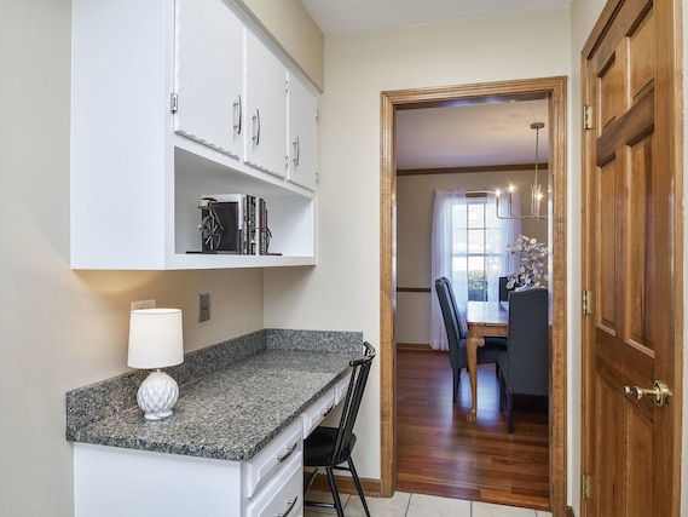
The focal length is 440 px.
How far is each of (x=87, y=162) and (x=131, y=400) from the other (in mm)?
790

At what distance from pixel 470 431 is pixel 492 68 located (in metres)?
2.51

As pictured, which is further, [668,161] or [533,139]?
[533,139]

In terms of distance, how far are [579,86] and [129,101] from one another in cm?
187

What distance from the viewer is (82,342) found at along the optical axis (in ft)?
4.47

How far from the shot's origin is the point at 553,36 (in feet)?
7.16

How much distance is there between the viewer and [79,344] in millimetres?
1349

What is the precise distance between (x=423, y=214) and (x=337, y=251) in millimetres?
3885

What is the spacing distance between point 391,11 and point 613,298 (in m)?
1.74

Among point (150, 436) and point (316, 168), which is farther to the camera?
point (316, 168)

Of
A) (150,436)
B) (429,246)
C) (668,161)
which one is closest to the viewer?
(668,161)

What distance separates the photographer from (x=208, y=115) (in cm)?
144

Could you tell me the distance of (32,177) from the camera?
1201 mm

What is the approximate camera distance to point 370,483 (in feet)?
7.87

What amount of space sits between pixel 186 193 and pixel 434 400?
121 inches

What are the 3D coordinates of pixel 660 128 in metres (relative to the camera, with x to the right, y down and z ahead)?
(0.82, -0.34, 1.11)

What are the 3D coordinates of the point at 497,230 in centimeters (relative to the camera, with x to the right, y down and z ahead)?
(210, -38, 589)

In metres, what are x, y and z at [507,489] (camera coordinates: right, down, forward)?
(0.92, 1.30, 2.44)

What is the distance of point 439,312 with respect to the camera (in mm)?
5985

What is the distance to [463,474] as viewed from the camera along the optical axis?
2.63 meters

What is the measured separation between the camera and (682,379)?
1006mm

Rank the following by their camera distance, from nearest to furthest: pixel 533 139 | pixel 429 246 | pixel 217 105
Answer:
1. pixel 217 105
2. pixel 533 139
3. pixel 429 246

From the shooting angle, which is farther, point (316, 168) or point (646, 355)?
point (316, 168)
